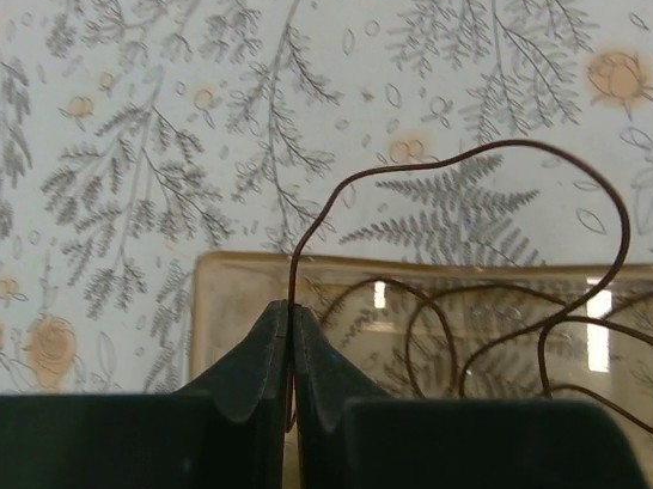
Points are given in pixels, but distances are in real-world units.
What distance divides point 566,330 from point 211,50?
0.192 meters

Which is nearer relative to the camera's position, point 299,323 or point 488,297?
point 299,323

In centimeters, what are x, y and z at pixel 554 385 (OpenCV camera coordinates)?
(8.5, 5.3, 17.7)

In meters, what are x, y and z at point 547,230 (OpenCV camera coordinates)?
(0.084, -0.005, 0.184)

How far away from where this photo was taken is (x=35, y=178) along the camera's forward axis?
23.0 cm

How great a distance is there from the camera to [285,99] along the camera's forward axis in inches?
8.21

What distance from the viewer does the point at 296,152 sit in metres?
0.205

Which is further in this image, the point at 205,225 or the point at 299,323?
the point at 205,225

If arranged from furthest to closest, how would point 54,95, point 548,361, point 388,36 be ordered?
point 54,95, point 388,36, point 548,361

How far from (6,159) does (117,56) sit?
81 millimetres

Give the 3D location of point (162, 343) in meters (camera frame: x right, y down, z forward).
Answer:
(-0.075, 0.045, 0.209)

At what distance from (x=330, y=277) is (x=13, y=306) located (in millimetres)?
163

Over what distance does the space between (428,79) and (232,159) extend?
0.090 meters

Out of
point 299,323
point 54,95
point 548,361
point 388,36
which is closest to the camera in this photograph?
point 299,323

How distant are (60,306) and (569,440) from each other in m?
0.239

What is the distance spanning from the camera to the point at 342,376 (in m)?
0.087

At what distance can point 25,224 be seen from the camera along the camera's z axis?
228 millimetres

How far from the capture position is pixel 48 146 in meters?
0.230

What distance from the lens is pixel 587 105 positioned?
7.31 inches

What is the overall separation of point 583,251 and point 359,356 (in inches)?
3.69

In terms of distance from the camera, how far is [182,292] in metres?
0.209

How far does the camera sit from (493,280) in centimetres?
18.5

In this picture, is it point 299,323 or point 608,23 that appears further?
point 608,23
